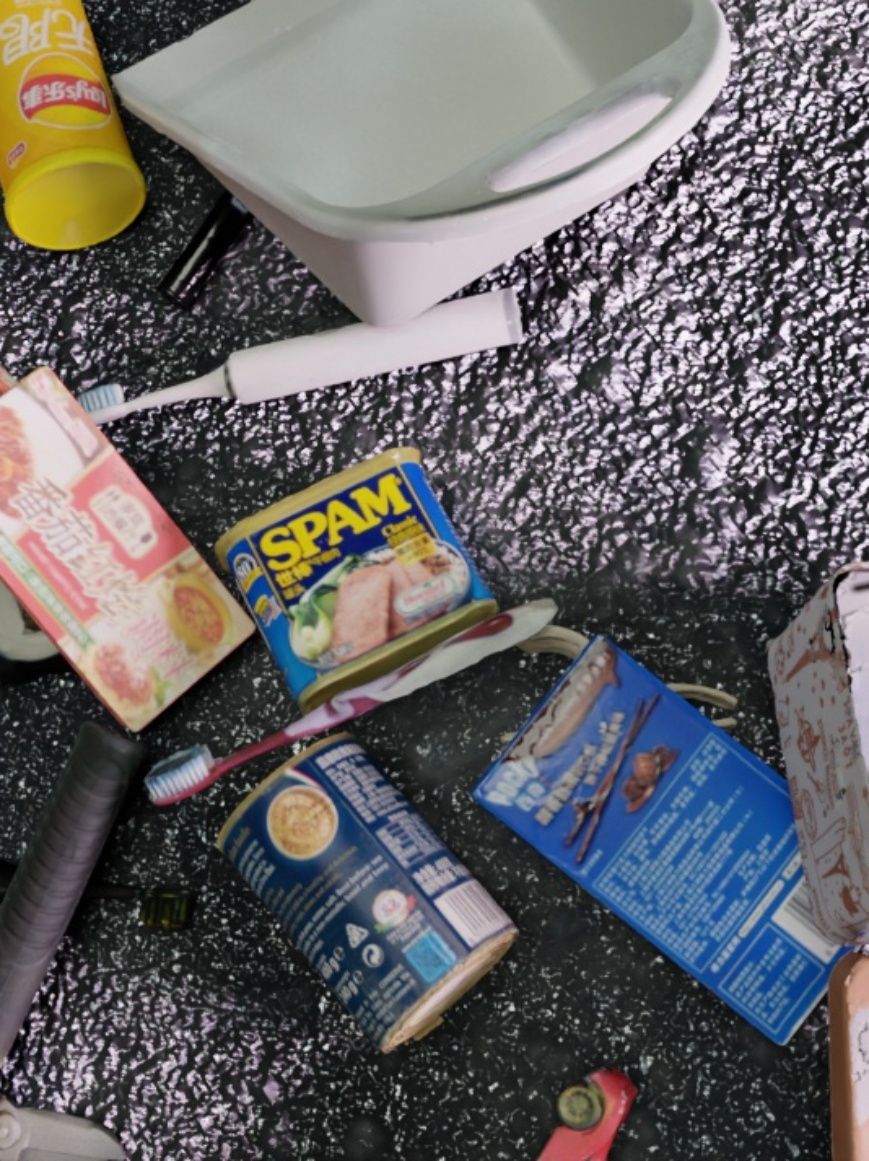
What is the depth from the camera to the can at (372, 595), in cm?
66.1
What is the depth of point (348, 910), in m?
0.581
